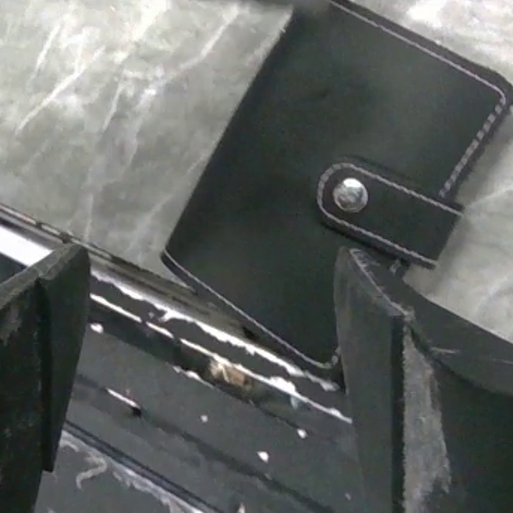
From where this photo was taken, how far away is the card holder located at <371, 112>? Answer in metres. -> 0.200
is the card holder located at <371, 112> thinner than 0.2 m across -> yes
